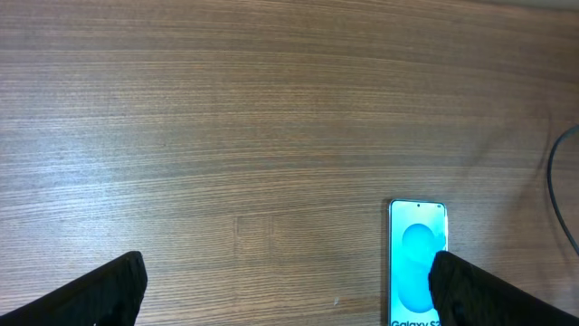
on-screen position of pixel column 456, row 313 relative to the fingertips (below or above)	below
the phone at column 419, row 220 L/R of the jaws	right
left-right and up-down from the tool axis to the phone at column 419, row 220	right: 147 millimetres, down: 132 millimetres
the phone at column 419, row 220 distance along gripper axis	200 millimetres
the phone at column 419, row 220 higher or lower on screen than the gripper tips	higher
